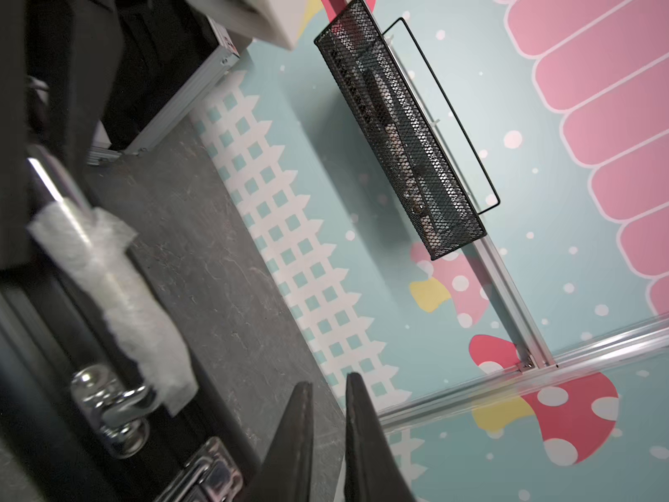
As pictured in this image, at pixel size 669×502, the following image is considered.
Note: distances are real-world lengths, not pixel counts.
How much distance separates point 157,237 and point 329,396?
0.480 m

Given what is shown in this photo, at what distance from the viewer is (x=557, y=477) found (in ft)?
1.391

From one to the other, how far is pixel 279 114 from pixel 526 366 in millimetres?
719

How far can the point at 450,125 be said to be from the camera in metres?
0.546

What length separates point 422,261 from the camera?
24.25 inches

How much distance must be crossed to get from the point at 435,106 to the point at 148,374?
60.0 cm

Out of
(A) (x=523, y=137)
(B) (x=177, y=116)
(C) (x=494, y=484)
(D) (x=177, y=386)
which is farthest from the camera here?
(A) (x=523, y=137)

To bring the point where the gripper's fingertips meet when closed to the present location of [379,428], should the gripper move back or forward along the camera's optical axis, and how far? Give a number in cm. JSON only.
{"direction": "back", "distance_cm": 2.1}

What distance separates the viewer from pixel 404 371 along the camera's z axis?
2.201 ft

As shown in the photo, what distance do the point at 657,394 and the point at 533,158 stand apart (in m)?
0.395

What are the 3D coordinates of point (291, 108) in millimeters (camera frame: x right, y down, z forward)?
(-98, -296, 616)

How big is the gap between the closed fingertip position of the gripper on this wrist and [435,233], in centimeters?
38.0

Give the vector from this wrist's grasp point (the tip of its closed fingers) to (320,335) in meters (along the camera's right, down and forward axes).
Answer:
(-0.035, 0.147, 0.610)

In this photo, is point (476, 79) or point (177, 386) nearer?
point (177, 386)

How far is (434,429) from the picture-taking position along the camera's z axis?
0.617 meters

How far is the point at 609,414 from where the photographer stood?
462mm

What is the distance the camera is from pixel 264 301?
57.9 cm

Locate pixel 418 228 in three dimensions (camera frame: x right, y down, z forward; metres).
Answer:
(0.130, -0.034, 0.441)

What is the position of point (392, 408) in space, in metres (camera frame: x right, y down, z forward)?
(0.140, 0.354, 0.694)

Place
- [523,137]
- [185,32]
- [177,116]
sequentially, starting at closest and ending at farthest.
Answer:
[185,32] < [177,116] < [523,137]

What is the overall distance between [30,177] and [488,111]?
2.114 ft

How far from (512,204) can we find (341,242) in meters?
0.352

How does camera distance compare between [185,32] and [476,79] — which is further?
[476,79]

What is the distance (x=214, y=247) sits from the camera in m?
0.511

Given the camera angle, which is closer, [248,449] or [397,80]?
[248,449]

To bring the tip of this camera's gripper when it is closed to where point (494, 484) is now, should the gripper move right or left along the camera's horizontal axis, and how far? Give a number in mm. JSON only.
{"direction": "right", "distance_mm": 253}

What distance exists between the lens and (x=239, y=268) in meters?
0.552
